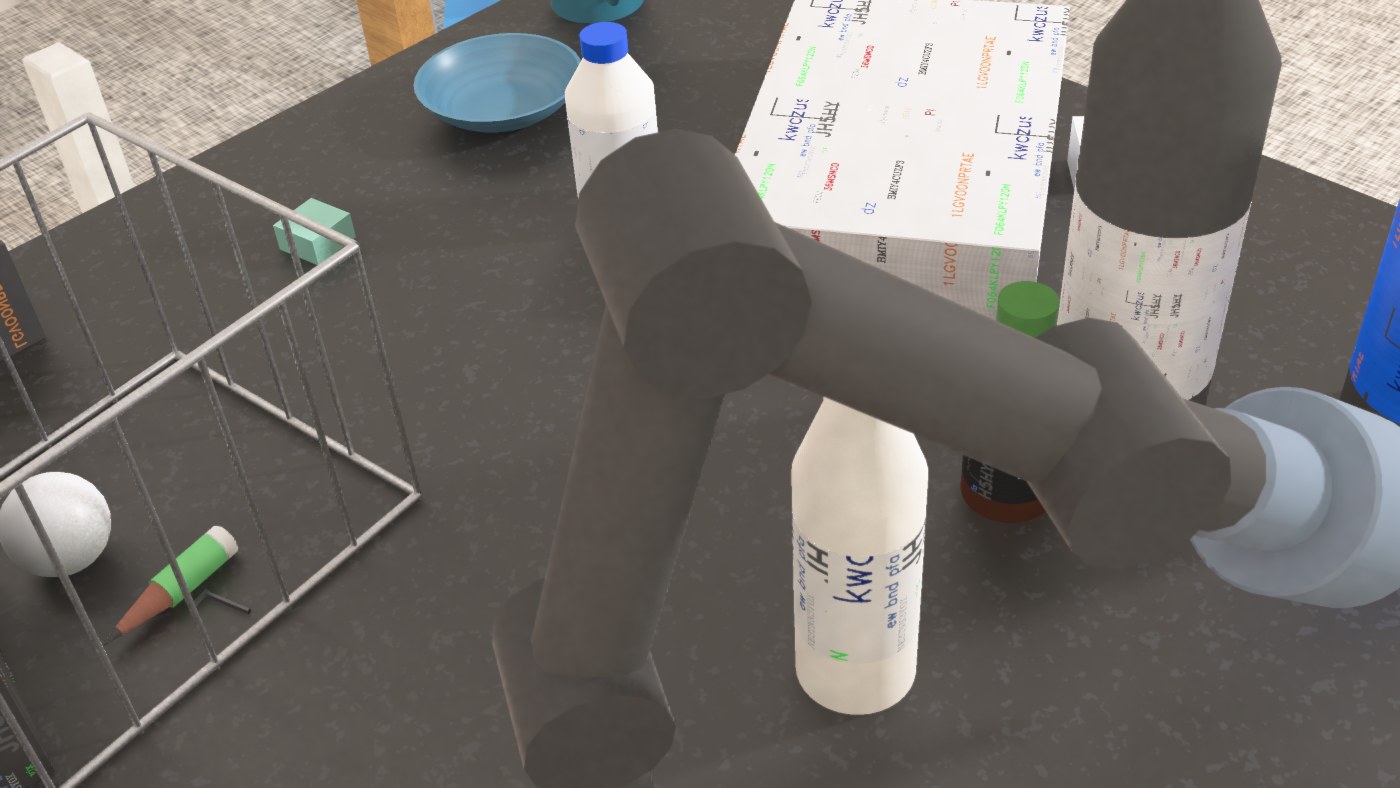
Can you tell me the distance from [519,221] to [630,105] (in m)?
0.13

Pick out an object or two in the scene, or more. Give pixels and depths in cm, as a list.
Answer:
- marker [165,583]: 82.2 cm
- ball [63,520]: 82.0 cm

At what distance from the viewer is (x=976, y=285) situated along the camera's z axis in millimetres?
952

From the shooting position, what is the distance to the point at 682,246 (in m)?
0.44

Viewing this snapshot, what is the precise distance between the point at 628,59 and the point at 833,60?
0.565 feet

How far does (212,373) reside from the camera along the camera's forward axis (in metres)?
0.96

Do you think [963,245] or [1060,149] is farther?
[1060,149]

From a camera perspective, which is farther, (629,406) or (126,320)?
(126,320)

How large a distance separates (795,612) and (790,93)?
44.9cm

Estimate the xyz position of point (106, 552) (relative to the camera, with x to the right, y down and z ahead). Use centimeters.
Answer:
(-33.0, 8.8, 86.6)

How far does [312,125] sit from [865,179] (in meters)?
0.45

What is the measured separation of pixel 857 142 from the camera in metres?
1.02

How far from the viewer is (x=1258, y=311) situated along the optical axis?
964mm

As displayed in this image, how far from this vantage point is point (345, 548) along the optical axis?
2.790ft

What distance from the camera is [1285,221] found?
3.379ft

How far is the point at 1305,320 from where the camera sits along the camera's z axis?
955 millimetres

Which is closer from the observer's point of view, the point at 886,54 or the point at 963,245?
the point at 963,245

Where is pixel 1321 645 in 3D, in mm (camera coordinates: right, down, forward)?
(309, 125, 774)
